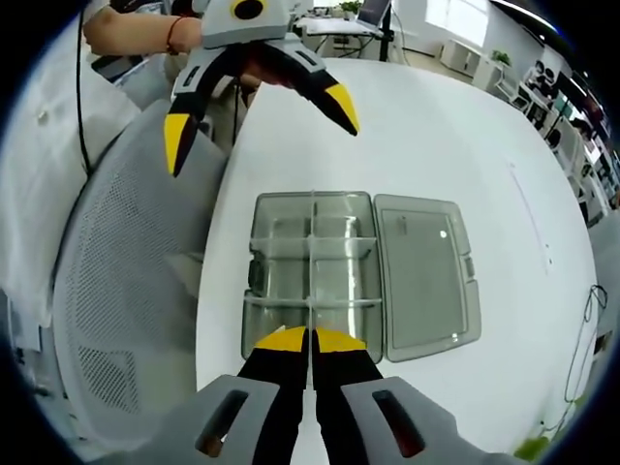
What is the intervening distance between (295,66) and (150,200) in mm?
222

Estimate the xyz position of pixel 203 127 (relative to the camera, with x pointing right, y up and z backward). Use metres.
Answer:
(-0.475, 0.485, -0.725)

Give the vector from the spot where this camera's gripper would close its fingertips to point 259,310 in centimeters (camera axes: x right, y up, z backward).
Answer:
(-5.7, -1.4, -7.0)

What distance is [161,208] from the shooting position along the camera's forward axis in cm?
20.8

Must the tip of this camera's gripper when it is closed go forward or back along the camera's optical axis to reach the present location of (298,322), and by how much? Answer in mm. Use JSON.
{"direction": "forward", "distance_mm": 69}

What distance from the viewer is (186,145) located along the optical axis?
125mm

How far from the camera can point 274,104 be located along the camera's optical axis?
0.364 m

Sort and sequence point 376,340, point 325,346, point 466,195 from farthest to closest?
1. point 466,195
2. point 376,340
3. point 325,346

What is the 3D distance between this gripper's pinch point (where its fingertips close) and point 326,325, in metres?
0.073

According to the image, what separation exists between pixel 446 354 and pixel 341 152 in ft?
1.001

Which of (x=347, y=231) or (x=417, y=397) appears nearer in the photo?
(x=417, y=397)

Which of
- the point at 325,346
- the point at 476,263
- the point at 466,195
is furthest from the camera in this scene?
the point at 466,195

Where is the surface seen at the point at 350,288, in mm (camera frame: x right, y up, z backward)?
(41, -54, -206)

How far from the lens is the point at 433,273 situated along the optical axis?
18.4 cm

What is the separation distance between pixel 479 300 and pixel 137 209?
15.81 inches

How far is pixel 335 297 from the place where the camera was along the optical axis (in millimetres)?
203

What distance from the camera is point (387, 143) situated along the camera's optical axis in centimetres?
29.3

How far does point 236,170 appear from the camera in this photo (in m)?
0.286

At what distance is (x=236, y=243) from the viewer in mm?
237

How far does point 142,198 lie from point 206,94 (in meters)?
0.147

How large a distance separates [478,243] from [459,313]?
4.50 inches

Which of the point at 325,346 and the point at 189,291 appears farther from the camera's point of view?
the point at 189,291

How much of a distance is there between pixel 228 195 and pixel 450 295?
0.306 metres

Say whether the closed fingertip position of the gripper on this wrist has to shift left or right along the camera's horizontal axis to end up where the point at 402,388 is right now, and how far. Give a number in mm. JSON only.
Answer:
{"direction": "right", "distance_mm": 26}

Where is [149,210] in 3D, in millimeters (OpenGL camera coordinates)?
(-198, 32, -193)

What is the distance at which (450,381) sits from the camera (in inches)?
5.84

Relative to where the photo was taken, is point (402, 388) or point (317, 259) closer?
point (402, 388)
